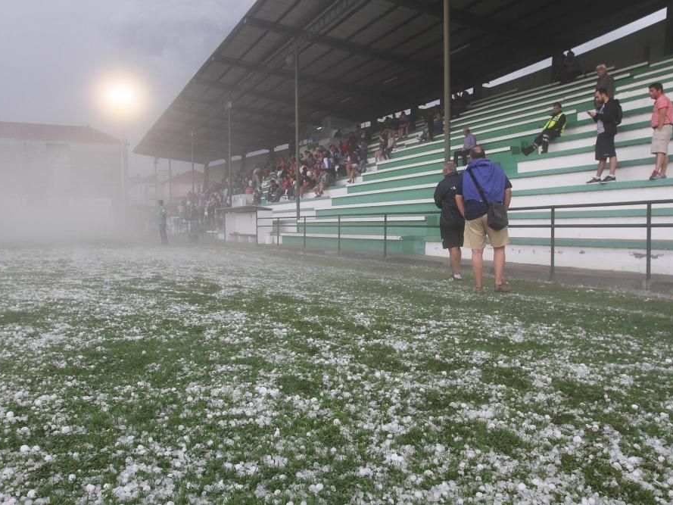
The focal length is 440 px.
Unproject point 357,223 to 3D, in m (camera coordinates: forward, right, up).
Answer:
(12.34, 0.59, 0.81)

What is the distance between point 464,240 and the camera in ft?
19.5

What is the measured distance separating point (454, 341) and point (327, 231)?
1009 centimetres

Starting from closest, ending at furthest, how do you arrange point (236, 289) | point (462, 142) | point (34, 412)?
point (34, 412) < point (236, 289) < point (462, 142)

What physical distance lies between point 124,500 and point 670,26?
692 inches

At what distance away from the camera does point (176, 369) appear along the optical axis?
2522 millimetres

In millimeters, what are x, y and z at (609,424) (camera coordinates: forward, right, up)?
(1904, 1180, -742)

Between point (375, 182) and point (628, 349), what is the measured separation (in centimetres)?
1263

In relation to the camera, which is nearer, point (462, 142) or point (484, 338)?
point (484, 338)

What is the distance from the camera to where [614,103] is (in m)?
7.71

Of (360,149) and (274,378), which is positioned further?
(360,149)

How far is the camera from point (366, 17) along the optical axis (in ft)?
44.5

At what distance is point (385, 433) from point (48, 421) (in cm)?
142

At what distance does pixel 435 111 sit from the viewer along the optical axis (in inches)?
706

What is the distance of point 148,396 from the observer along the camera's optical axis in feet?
7.02

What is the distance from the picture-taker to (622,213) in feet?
24.8

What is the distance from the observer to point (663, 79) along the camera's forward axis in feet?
34.6

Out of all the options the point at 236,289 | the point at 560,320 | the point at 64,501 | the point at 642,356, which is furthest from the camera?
the point at 236,289

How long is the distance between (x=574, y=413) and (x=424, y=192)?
438 inches

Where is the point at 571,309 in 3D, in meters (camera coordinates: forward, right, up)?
(4.51, 2.40, -0.58)

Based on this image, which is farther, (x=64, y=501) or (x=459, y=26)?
(x=459, y=26)

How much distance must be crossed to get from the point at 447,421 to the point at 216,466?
981 millimetres

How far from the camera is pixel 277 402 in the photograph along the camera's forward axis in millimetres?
2096
